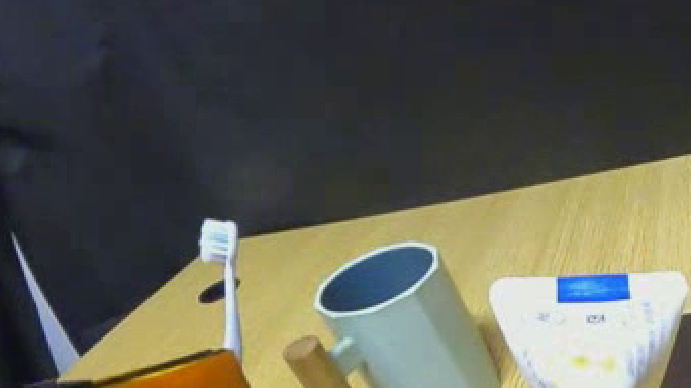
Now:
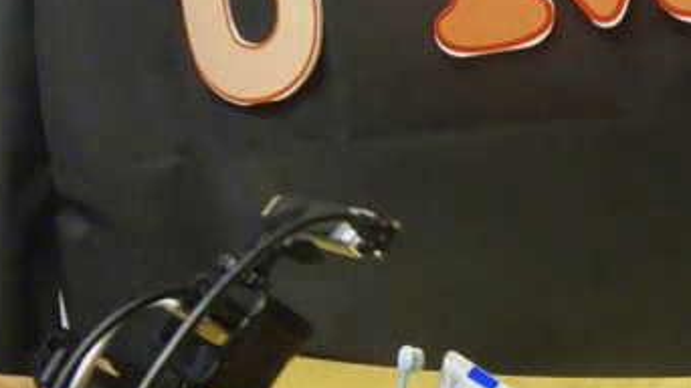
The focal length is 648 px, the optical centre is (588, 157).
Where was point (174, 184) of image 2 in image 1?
[103, 78]
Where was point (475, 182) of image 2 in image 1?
out of view
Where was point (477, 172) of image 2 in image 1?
out of view
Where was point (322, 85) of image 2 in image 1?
out of view
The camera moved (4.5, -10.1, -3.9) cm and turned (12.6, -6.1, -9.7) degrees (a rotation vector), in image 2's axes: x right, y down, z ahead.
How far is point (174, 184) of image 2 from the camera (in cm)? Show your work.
Same point in image 1: (103, 78)
Lens distortion: too large to triangulate
Depth ≈ 76.5 cm
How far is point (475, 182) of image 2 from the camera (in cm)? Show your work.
Same point in image 1: out of view, so can't triangulate
Depth ≈ 62.0 cm
